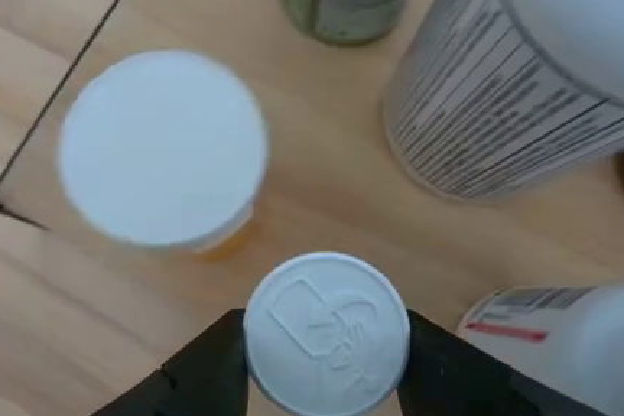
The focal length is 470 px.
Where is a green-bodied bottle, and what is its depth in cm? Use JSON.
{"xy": [345, 6], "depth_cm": 15.3}
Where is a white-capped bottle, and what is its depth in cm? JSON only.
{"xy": [327, 335], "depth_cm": 9.4}
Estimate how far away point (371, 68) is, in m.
0.179
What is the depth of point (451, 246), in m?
0.171
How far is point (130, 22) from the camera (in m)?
0.180
